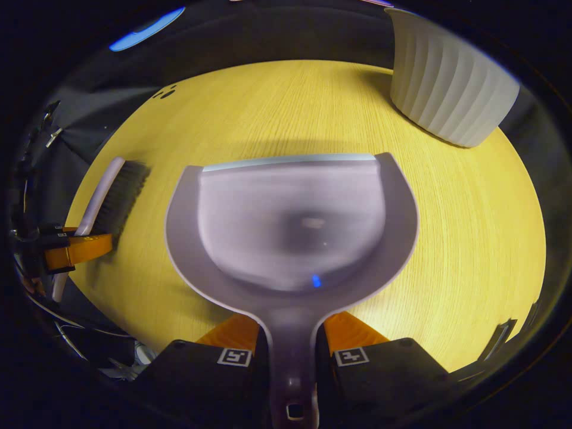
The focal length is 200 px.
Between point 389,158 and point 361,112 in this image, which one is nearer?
point 389,158

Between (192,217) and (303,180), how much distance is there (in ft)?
0.377

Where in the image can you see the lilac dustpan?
(290, 232)

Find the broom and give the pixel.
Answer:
(111,194)

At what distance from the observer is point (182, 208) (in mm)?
158

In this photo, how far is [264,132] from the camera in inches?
8.53

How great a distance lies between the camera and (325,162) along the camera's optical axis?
0.174 meters

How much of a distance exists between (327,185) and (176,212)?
14.1 centimetres

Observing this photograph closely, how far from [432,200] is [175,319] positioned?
1.041 feet

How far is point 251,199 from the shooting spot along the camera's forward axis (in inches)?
6.96

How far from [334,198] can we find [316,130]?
107 mm

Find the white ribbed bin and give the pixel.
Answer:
(448, 89)

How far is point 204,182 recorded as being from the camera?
18.4 cm

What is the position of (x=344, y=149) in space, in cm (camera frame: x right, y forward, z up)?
(6.6, 19.8, 8.4)

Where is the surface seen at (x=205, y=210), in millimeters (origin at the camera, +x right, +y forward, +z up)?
(-81, 180, 5)

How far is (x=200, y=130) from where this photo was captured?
23.3cm

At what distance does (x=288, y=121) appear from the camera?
0.220 meters

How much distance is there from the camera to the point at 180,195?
158 millimetres
